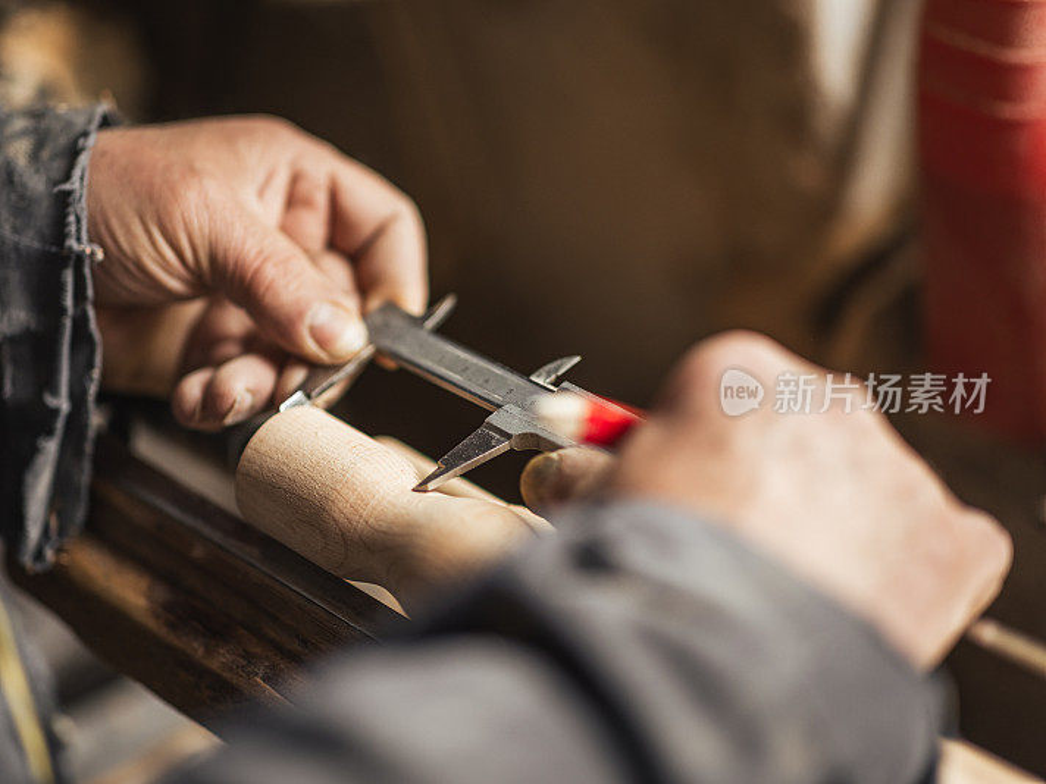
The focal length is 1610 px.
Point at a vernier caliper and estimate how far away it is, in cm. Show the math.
Pixel: (459, 380)
Endpoints: (315, 369), (576, 442)
Span in pixels = sqrt((576 - 315)^2 + (442 - 369)^2) = 271 px
True span: about 8.5 cm
Distance = focal length * true span / span in pixels = 1610 * 8.5 / 271 = 50.5 cm
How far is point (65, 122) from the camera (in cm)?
54.2
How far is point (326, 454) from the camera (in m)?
0.48
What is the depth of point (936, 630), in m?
0.39
